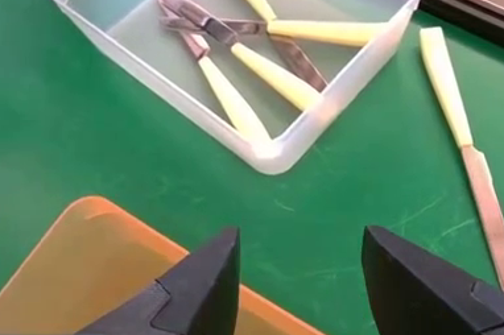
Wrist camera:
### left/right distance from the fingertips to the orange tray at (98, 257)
left 13.9cm

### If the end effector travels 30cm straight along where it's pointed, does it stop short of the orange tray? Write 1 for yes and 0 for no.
0

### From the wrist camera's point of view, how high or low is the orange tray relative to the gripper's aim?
down 11.0cm

